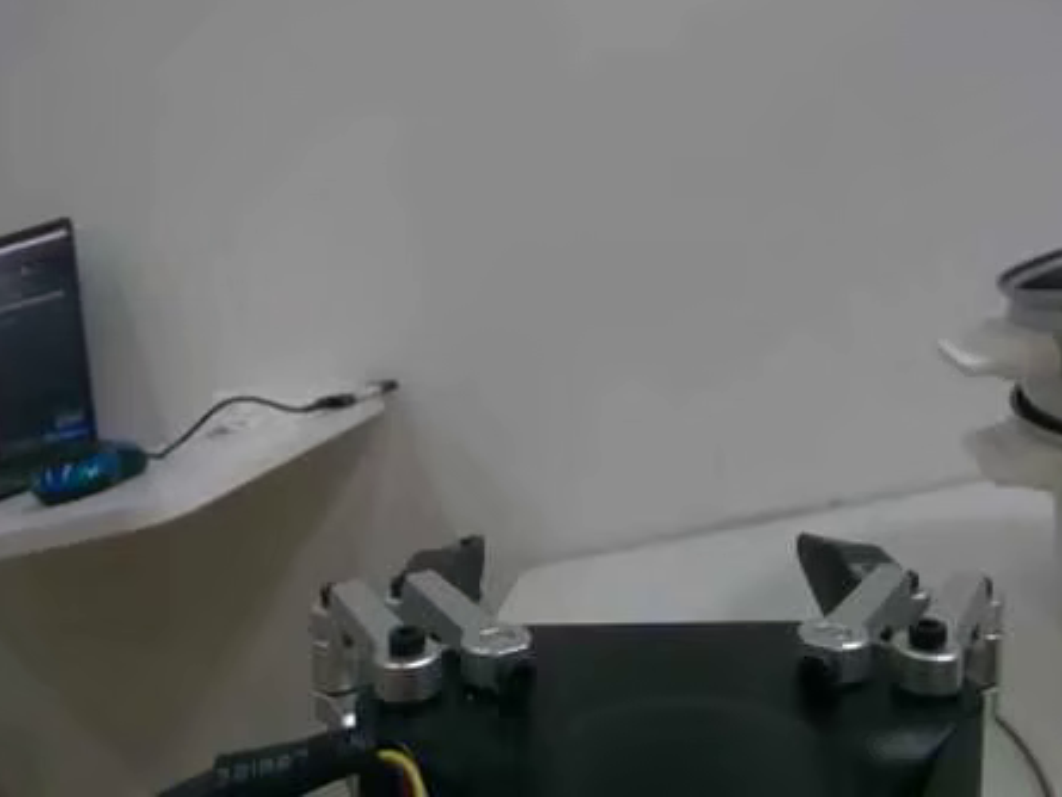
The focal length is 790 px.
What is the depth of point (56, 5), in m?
0.794
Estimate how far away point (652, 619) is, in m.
0.616
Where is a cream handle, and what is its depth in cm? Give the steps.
Pixel: (1001, 349)
Opposite edges: (939, 342), (1060, 356)
Apparent size = √((1060 − 939)² + (356 − 342)²) = 122 px
Actual size ≈ 6.3 cm
Depth = focal length × actual size / apparent size = 790 × 6.3 / 122 = 40.8 cm
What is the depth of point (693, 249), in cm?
74.8
